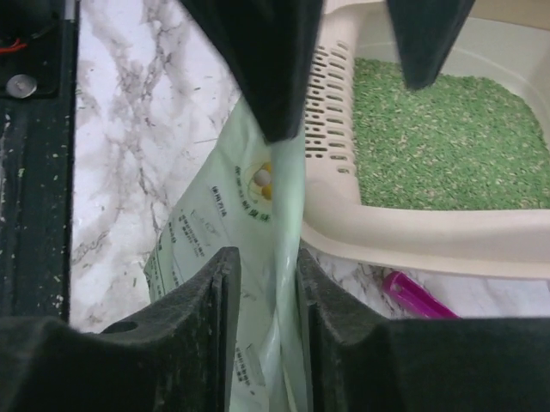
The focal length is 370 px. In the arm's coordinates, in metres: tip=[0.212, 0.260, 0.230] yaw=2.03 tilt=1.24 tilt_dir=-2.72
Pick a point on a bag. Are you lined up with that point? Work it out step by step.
Bag: at (225, 214)
Where the gripper would land if it went straight down: (266, 255)
Gap right in the picture ~ -0.018 m
Gap up in the picture ~ 0.026 m
Picture right, in the arm's axes = (cos(yaw), sin(yaw)) = (cos(2.03), sin(2.03)) = (-0.443, 0.896)
Picture up, in the arm's axes = (-sin(yaw), cos(yaw)) = (-0.896, -0.443)
Move = gap right * picture right + gap up * picture up = -0.018 * (-0.443, 0.896) + 0.026 * (-0.896, -0.443) = (-0.015, -0.028) m
New position = tip + move = (0.212, 0.260) + (-0.015, -0.028) = (0.197, 0.232) m
Distance to move = sqrt((-0.015)**2 + (-0.028)**2) = 0.032 m
Lined up (within 0.02 m)? 0.032 >= 0.02, so no
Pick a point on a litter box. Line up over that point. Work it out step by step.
Litter box: at (528, 43)
Where the gripper would land if it went straight down: (266, 255)
Gap right in the picture ~ 0.306 m
Gap up in the picture ~ 0.286 m
Picture right, in the arm's axes = (cos(yaw), sin(yaw)) = (cos(2.03), sin(2.03)) = (-0.443, 0.896)
Picture up, in the arm's axes = (-sin(yaw), cos(yaw)) = (-0.896, -0.443)
Move = gap right * picture right + gap up * picture up = 0.306 * (-0.443, 0.896) + 0.286 * (-0.896, -0.443) = (-0.392, 0.147) m
New position = tip + move = (0.212, 0.260) + (-0.392, 0.147) = (-0.180, 0.407) m
Distance to move = sqrt((-0.392)**2 + 0.147**2) = 0.419 m
Lined up already (within 0.02 m)? 0.419 >= 0.02, so no
